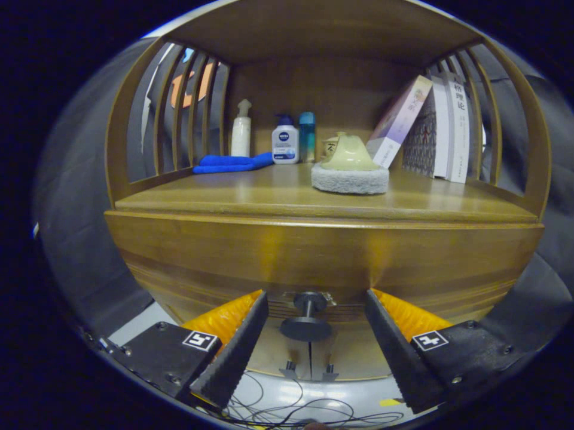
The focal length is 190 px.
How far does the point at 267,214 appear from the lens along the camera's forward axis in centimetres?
12.8

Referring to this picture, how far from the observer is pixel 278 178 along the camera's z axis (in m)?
0.236

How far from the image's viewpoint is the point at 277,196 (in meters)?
0.146

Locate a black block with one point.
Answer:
(162, 358)

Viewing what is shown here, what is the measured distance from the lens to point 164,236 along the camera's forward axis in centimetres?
14.6

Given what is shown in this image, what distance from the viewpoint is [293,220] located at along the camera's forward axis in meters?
0.122

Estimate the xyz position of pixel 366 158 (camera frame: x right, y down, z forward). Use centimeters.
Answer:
(6.6, -5.7, 14.9)

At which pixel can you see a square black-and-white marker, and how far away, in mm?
[200, 340], 63 mm

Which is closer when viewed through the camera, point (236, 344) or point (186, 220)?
point (236, 344)

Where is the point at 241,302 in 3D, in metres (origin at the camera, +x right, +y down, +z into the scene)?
(-0.035, 0.070, 0.120)

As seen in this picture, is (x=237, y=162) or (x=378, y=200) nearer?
(x=378, y=200)

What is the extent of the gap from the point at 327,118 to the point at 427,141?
24.1 centimetres

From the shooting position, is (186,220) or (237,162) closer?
(186,220)

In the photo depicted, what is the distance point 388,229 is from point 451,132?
0.291m

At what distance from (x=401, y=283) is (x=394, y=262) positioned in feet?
0.092

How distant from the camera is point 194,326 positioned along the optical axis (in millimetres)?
82

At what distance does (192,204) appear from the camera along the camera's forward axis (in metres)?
0.142

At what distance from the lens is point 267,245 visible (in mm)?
128

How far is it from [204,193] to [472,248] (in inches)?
9.67
